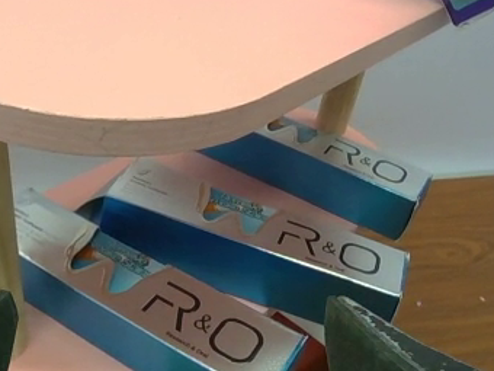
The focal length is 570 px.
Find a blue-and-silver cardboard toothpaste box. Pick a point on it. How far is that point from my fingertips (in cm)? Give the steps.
Where the fingertips would meet: pixel (168, 309), depth: about 14.8 cm
Blue-and-silver cardboard toothpaste box: pixel (201, 345), depth: about 27.3 cm
Forward = object depth - fingertip depth = 27.3 - 14.8 = 12.5 cm
Right of the fingertips: about 0.9 cm
Down from the fingertips: about 3.8 cm
Distance = sqrt(forward^2 + right^2 + down^2) = sqrt(12.5^2 + 0.9^2 + 3.8^2) = 13.1 cm
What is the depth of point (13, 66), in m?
0.200
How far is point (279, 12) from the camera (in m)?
0.274
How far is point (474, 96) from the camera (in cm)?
83.1
